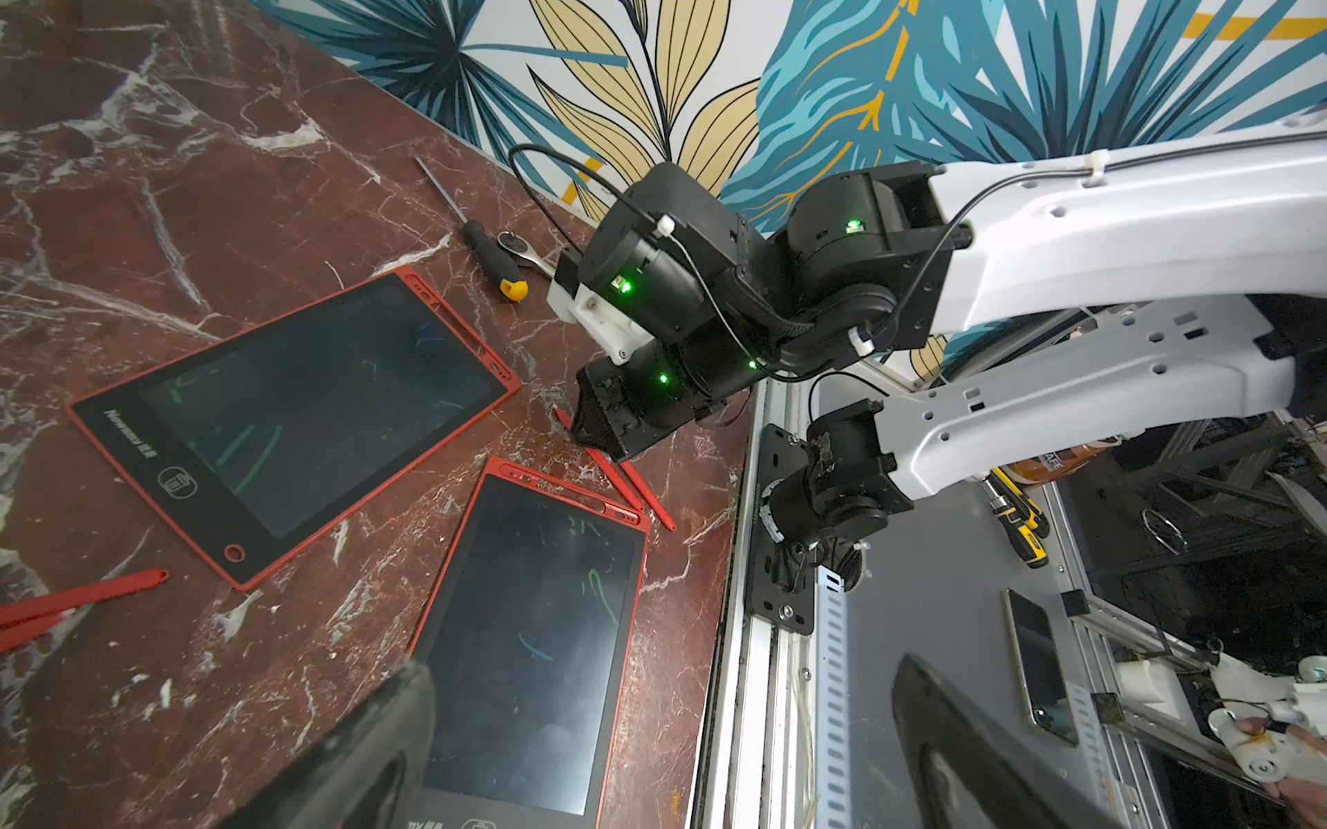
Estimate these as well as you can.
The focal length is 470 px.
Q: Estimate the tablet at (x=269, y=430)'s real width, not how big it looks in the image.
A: 14.3 cm
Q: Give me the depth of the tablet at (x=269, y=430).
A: 30.7 cm
